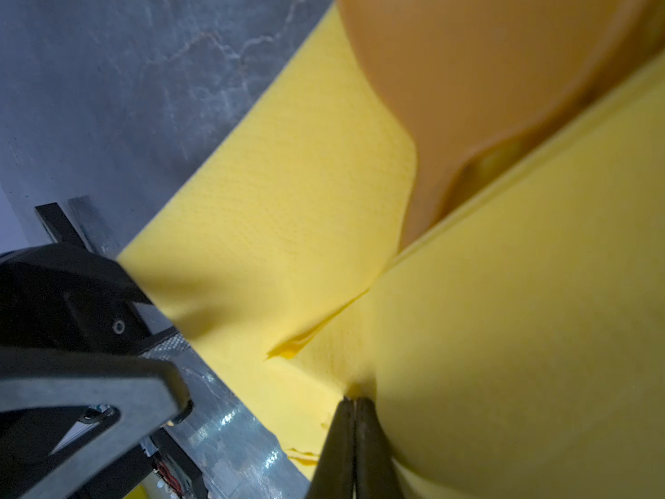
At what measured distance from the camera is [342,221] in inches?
2.87

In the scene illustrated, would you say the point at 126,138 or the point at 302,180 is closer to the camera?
the point at 302,180

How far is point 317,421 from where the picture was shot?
0.112m

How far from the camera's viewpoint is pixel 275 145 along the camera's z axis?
0.254 feet

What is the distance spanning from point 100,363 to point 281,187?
6.9cm

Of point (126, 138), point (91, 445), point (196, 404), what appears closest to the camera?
point (91, 445)

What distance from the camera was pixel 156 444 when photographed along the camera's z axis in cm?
32.6

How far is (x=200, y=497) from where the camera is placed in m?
0.310

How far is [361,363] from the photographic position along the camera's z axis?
0.276 ft

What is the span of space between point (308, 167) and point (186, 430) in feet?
0.907

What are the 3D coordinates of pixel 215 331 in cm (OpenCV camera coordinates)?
(-4.7, 3.1, 12.8)

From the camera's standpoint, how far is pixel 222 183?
0.098m

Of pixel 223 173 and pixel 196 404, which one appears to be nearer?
pixel 223 173

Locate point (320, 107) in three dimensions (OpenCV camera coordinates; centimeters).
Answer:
(-0.2, -2.9, 6.5)

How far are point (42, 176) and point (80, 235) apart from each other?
0.216 ft

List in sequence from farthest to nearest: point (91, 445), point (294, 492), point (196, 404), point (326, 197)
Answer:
point (196, 404)
point (294, 492)
point (91, 445)
point (326, 197)

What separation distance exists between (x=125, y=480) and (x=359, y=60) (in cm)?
40.3

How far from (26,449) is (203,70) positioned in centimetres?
12.7

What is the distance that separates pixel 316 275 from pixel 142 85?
0.298ft

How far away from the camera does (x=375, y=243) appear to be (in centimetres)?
7.0

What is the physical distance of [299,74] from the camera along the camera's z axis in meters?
0.066

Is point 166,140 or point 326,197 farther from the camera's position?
point 166,140

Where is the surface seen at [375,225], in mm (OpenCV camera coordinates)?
(10, -5, 68)
